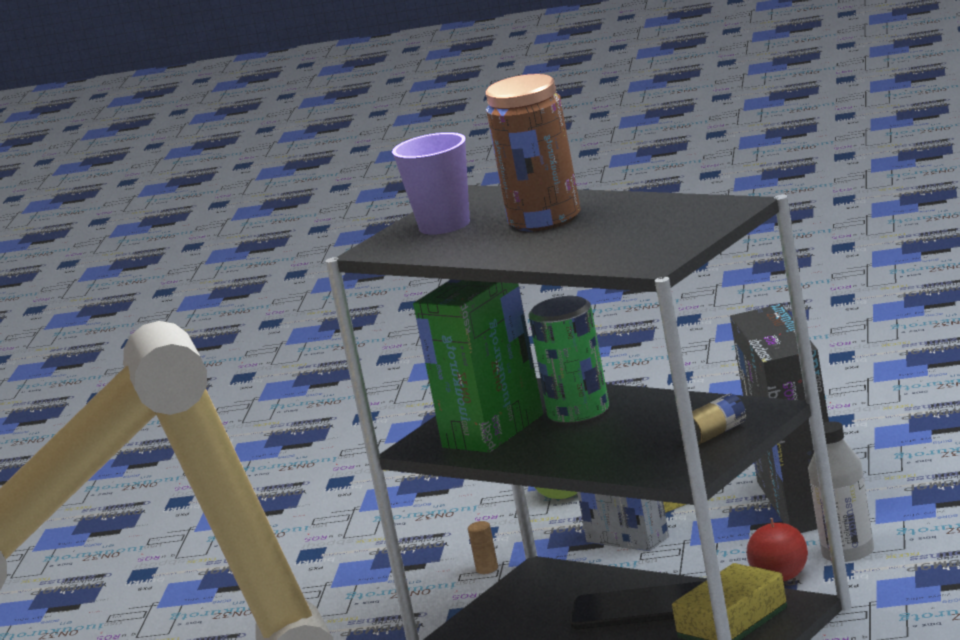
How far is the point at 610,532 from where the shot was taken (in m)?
3.358

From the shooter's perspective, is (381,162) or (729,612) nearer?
(729,612)

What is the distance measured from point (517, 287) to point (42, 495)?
53.6 cm

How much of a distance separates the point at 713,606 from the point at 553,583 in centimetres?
39.2

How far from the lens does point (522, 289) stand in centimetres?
424.6

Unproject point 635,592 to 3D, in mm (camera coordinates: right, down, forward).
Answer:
(167, 293, 3189)

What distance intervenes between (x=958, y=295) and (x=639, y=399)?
2.992ft

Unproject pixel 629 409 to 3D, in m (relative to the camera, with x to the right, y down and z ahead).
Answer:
(0.157, 0.094, 3.105)

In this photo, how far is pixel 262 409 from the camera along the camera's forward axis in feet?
13.071

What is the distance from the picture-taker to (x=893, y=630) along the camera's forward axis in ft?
9.985

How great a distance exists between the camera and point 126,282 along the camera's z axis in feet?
15.158

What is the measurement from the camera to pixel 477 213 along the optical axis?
10.144 ft

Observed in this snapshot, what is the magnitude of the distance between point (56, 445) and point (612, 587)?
0.658 meters

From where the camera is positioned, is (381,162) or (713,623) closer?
(713,623)

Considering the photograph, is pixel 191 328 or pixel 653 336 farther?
pixel 191 328

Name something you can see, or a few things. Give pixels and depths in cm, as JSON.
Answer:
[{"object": "bottle", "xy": [844, 497], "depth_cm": 318.9}, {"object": "can", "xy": [569, 359], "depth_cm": 306.5}]

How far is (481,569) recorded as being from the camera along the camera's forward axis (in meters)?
3.354

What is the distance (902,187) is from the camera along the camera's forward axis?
4359 mm
